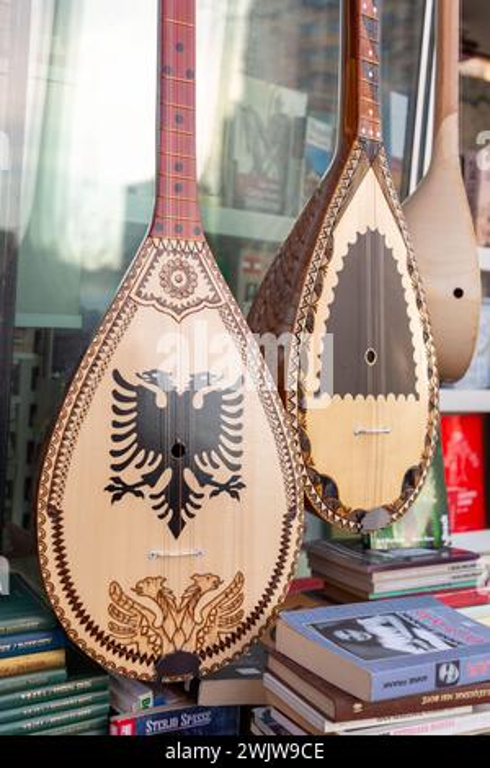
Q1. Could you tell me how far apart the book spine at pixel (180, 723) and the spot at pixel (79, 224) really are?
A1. 61 cm

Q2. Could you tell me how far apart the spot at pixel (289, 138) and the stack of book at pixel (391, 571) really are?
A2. 63 cm

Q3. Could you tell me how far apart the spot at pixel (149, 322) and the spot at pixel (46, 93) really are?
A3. 43 cm

